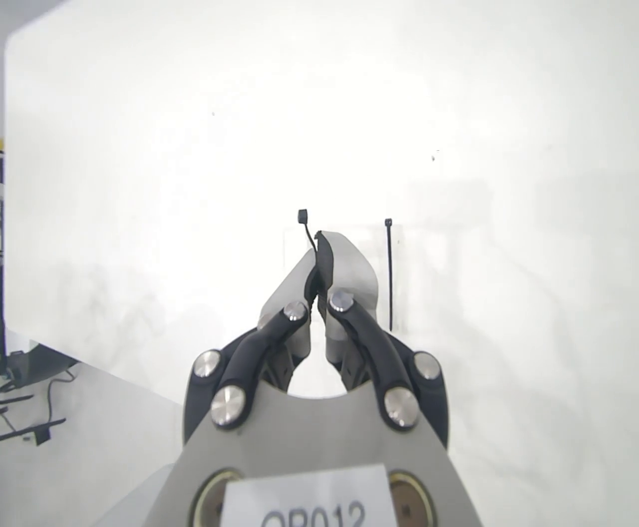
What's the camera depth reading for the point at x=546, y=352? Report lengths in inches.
6.2

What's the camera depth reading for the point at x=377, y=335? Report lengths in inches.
2.9

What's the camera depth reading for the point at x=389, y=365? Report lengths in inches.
2.6

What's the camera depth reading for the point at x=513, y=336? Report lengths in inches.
6.5

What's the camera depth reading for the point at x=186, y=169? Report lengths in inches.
10.8

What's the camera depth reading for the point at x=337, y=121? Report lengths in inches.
8.2

